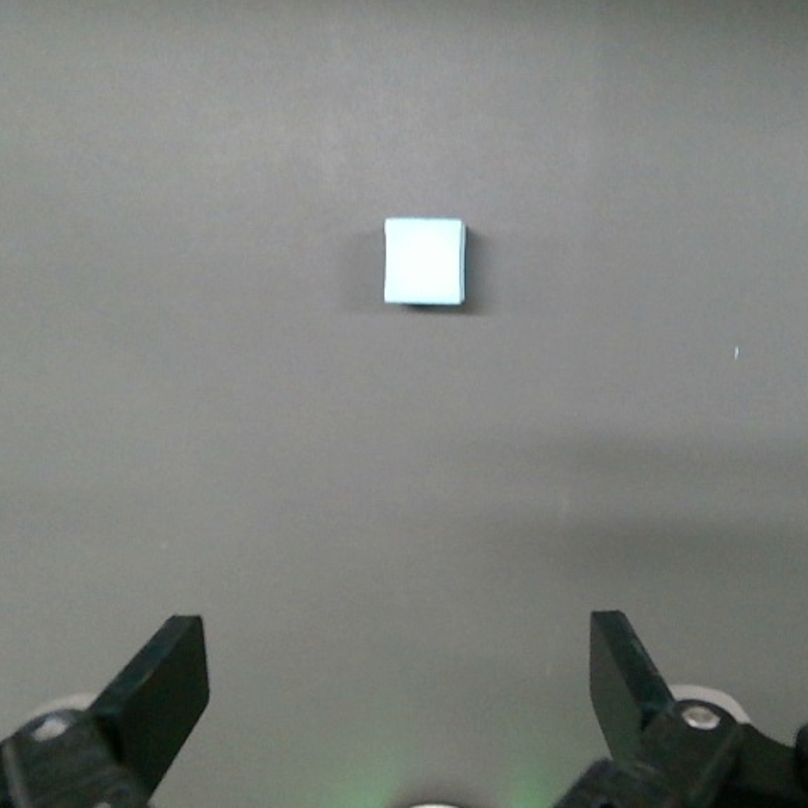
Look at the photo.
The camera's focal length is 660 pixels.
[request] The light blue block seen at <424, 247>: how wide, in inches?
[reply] 2.3
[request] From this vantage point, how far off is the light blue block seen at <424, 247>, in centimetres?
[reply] 50.3
